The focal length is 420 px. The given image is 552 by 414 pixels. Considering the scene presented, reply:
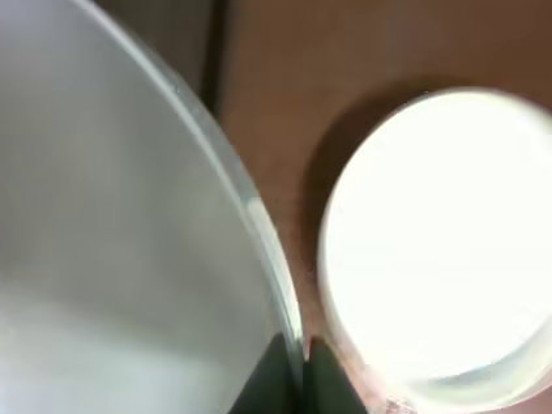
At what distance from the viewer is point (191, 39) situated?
250mm

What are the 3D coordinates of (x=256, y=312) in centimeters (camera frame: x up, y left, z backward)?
(-2.7, 0.5, -10.9)

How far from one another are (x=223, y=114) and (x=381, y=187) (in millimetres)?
106

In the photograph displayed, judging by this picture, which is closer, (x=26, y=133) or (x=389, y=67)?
(x=26, y=133)

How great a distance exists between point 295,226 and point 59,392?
0.487ft

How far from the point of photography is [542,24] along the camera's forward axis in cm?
29.4

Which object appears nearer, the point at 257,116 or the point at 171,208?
the point at 171,208

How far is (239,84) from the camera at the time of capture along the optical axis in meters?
0.25

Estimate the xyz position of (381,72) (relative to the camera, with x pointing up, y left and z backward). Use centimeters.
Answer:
(8.7, -6.9, -27.0)

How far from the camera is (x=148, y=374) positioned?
0.13m

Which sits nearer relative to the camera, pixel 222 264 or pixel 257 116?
pixel 222 264

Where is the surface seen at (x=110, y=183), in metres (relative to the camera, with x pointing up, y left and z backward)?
(0.006, 0.044, -0.116)

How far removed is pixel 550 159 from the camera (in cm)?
28.1

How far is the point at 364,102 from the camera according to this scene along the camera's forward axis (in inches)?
10.48

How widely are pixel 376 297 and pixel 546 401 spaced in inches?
5.57

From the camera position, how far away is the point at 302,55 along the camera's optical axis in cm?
26.1

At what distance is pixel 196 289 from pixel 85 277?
1.48 inches

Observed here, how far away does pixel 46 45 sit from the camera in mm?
107

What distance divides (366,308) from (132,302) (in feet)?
0.54

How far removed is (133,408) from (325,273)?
0.468 feet

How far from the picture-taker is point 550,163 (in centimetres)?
28.1
